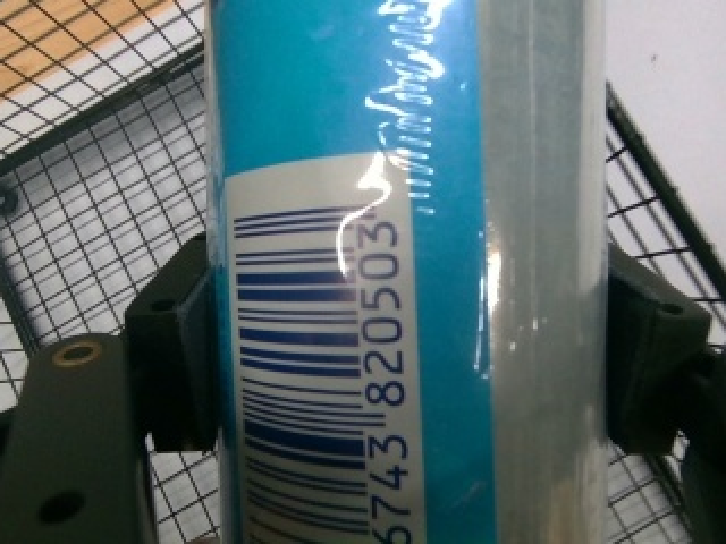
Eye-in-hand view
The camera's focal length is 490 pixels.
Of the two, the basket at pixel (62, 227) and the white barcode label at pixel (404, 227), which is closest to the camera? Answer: the white barcode label
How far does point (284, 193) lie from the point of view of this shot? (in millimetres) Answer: about 67 mm
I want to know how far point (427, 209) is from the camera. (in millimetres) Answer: about 63 mm
